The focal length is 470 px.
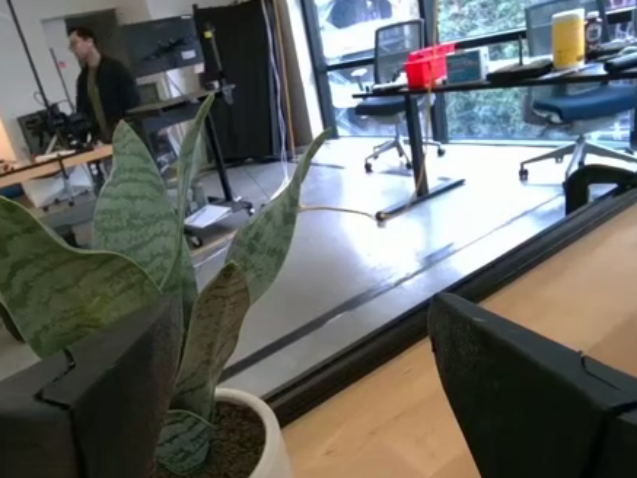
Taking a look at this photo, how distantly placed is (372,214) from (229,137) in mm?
2061

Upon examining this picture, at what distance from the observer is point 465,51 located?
8.070ft

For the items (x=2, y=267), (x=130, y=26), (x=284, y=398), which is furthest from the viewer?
(x=130, y=26)

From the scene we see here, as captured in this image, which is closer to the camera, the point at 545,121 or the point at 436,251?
the point at 436,251

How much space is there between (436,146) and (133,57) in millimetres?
2651

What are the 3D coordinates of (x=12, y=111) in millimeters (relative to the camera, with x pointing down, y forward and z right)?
(-1060, 3626, -2538)

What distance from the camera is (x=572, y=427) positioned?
0.065 m

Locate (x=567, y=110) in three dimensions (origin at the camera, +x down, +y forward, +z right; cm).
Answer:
(-80.2, 308.9, 153.3)

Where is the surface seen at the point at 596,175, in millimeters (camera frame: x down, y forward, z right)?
(-80, 630, 347)

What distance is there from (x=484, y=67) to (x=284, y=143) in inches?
104.97

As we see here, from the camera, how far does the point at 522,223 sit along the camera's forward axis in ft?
8.860

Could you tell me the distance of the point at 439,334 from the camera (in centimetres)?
10.3

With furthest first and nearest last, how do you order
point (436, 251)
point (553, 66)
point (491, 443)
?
1. point (436, 251)
2. point (553, 66)
3. point (491, 443)

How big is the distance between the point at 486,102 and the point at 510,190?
1.135 metres

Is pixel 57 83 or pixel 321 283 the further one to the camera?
pixel 57 83

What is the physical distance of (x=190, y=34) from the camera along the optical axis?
3.322m

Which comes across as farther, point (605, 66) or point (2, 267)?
point (605, 66)

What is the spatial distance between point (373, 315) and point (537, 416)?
2.099 m

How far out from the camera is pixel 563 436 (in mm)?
67

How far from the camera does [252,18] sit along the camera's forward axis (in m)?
4.307

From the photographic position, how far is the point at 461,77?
8.200ft

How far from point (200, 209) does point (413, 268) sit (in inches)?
80.70

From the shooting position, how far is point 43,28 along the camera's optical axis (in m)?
3.810
